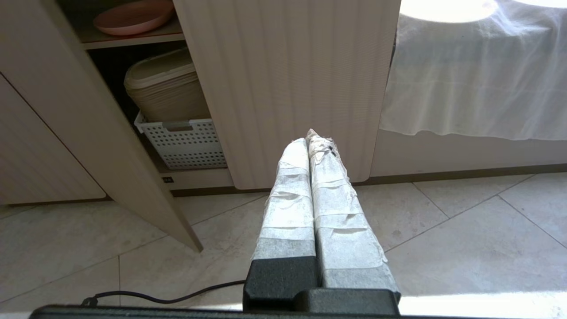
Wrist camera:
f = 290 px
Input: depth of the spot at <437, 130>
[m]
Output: roughly 0.715m
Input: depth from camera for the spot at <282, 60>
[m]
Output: roughly 0.584m
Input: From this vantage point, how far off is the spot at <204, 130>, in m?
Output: roughly 0.796m
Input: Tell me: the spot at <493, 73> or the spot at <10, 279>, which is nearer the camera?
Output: the spot at <493, 73>
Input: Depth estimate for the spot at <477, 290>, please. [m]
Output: roughly 0.656m
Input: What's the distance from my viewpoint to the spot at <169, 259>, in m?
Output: roughly 0.787m
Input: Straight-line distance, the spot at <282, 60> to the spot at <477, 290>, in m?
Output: roughly 0.687m
